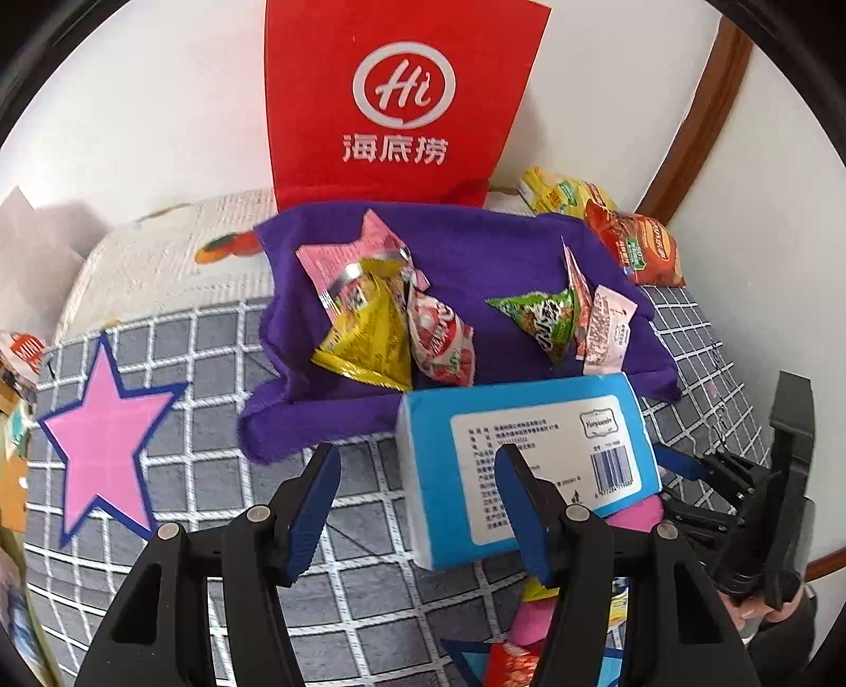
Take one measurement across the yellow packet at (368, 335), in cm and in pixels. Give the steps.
Real size ≈ 8.0 cm
Edge pixels: (359, 381), (385, 260)
Apparent size = √((385 − 359)² + (381 − 260)²) = 124 px
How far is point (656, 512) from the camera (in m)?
0.146
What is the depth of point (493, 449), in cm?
15.0
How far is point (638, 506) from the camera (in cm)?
15.2
